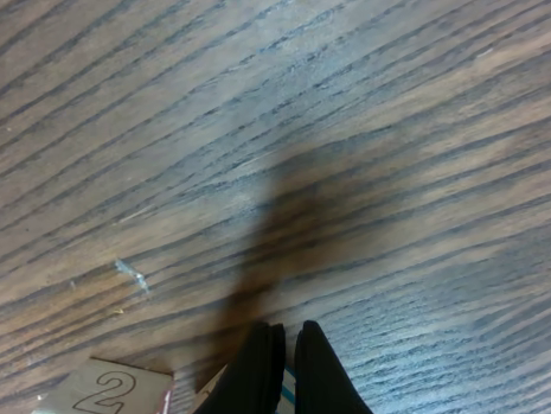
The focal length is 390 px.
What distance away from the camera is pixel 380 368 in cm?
12.3

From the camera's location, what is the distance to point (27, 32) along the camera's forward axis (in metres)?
0.118

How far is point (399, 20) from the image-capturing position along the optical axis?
0.110 meters

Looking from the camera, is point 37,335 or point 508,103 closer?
point 508,103

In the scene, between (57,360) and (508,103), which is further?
(57,360)

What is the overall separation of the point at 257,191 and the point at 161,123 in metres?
0.036

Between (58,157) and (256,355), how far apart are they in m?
0.092

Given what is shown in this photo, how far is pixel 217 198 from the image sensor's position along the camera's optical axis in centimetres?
12.0

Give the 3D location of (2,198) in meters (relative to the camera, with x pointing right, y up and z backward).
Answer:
(-0.089, 0.003, -0.125)

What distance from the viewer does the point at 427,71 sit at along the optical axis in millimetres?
111

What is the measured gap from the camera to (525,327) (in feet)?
0.386

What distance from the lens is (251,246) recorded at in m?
0.121

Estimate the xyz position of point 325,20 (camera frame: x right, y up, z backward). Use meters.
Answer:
(0.014, 0.054, -0.111)

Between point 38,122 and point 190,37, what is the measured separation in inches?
2.18

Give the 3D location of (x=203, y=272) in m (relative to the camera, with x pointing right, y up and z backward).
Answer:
(-0.023, -0.021, -0.123)

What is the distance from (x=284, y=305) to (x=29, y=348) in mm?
90

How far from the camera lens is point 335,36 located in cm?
11.2

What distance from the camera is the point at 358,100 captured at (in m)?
0.113

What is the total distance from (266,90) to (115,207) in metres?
0.060

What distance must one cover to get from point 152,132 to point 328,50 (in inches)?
2.31
